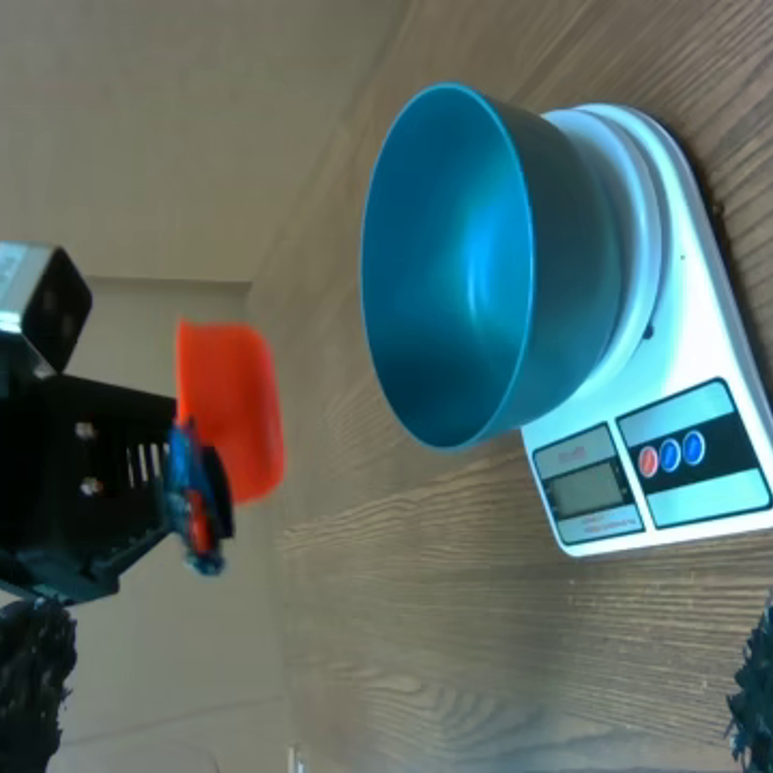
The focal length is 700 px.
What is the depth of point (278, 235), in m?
0.906
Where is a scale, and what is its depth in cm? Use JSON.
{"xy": [662, 462], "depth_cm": 31.6}
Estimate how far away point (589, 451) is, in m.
0.358
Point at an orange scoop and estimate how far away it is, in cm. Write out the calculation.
Pixel: (228, 387)
Endpoints: (176, 416), (277, 404)
Size in the image = sqrt((277 - 176)**2 + (416 - 404)**2) = 102 px
Physical size ~ 3.3 cm
Distance from the camera = focal length * physical size / size in the image = 700 * 3.3 / 102 = 22.6 cm
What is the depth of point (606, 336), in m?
0.297
